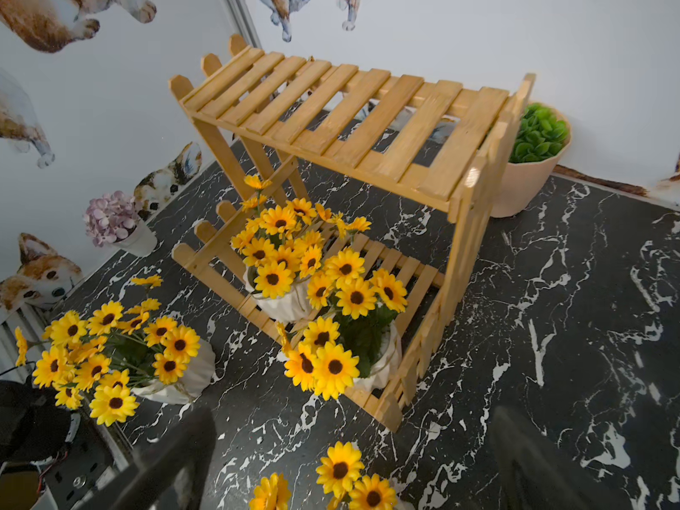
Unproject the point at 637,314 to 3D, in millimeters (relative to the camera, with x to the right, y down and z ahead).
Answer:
(383, 72, 348)

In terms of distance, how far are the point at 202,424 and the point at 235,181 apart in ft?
1.094

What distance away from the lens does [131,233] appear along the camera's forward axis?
557mm

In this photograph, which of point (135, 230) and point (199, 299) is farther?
point (135, 230)

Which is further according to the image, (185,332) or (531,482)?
(185,332)

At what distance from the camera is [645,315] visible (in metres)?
0.346

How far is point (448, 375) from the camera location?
1.197 feet

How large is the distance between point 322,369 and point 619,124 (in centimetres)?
53.5

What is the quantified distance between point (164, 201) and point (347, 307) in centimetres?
67.5

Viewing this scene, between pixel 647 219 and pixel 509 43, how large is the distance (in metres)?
0.321

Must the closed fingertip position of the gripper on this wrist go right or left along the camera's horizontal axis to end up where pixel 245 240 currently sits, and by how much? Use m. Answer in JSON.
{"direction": "left", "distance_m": 0.112}

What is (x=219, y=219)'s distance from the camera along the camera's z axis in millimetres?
613

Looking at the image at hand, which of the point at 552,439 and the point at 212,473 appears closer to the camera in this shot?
the point at 552,439

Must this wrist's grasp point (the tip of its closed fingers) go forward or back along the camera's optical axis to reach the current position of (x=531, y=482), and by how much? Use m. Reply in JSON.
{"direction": "back", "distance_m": 0.021}

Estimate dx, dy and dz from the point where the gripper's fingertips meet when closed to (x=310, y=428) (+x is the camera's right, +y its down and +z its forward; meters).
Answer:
(-0.042, 0.159, 0.277)

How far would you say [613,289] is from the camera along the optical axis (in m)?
0.369

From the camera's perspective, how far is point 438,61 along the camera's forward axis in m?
0.505

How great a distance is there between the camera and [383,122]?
0.677 feet

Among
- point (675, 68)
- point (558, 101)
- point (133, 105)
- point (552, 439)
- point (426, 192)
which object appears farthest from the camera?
point (133, 105)

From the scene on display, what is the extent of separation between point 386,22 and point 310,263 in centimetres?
46.0

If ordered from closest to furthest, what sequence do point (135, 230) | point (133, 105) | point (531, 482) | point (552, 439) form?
point (531, 482) < point (552, 439) < point (135, 230) < point (133, 105)

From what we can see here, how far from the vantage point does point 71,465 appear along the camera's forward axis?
0.410 metres

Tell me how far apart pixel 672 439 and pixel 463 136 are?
0.386 metres

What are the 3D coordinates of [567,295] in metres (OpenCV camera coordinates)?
(0.315, 0.052, 0.380)

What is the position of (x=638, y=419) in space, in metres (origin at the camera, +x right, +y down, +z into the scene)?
(0.331, 0.170, 0.298)

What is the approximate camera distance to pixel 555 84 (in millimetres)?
421

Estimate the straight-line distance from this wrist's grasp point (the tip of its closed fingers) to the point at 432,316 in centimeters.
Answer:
16.8
